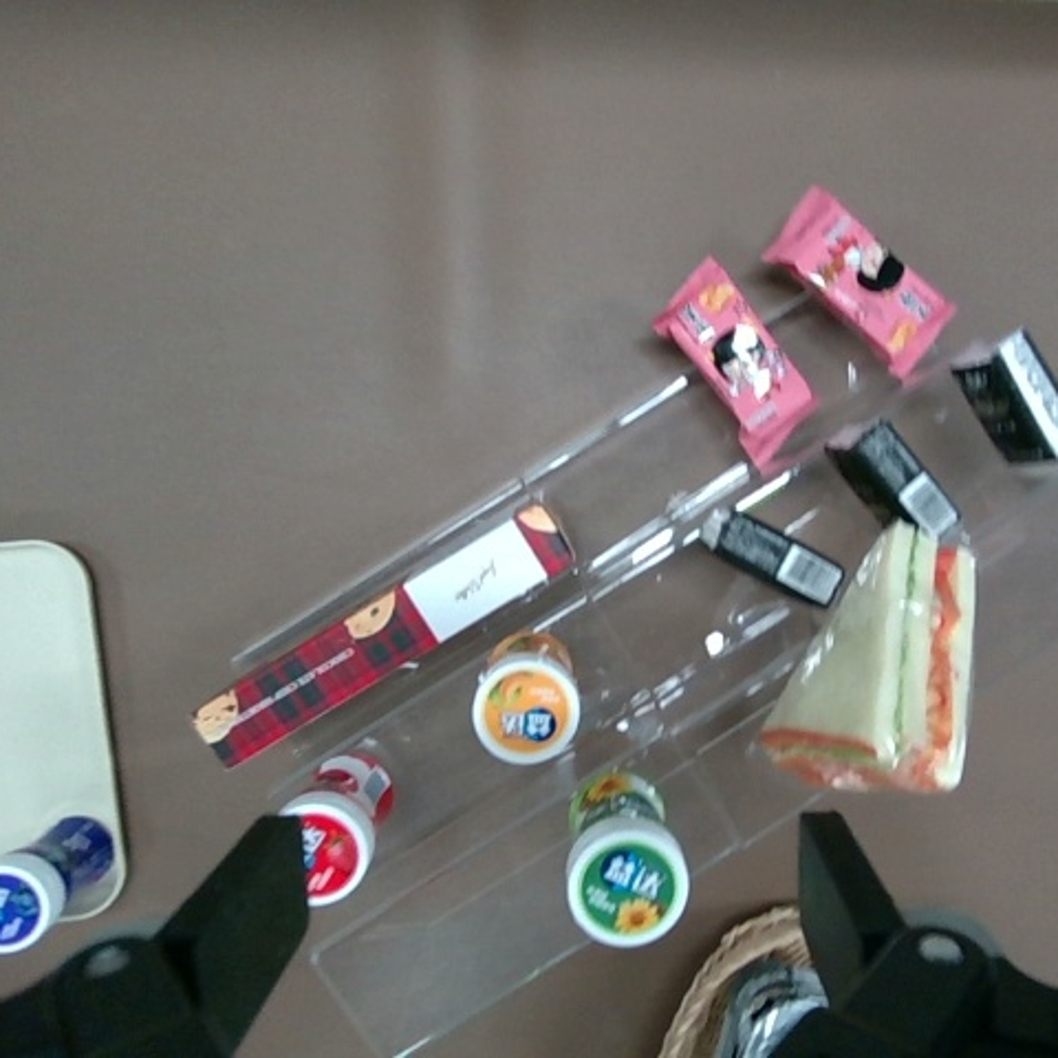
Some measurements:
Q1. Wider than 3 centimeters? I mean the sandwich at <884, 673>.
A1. Yes

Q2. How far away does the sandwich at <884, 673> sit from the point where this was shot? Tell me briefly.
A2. Seen from the camera, the sandwich at <884, 673> lies at a depth of 15.0 inches.

